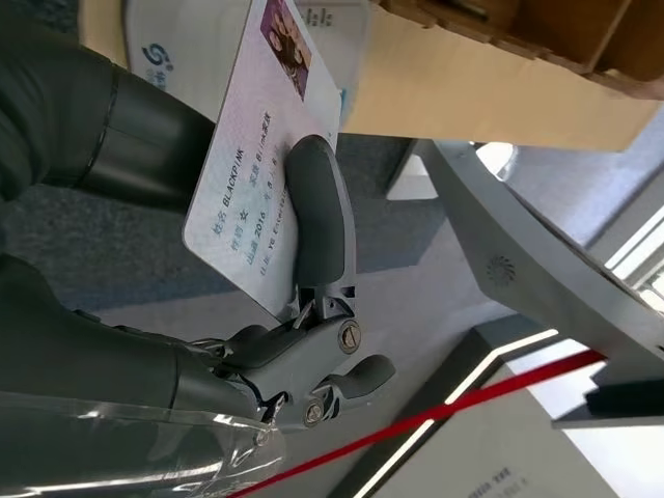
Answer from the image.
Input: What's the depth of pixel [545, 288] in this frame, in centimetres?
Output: 115.0 cm
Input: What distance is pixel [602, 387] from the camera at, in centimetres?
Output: 106.8 cm
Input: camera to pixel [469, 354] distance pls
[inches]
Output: 119.2 in
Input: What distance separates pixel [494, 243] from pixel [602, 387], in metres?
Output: 0.434 m
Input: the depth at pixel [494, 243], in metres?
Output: 1.248 m
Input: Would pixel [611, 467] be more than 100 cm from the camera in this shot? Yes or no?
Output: yes
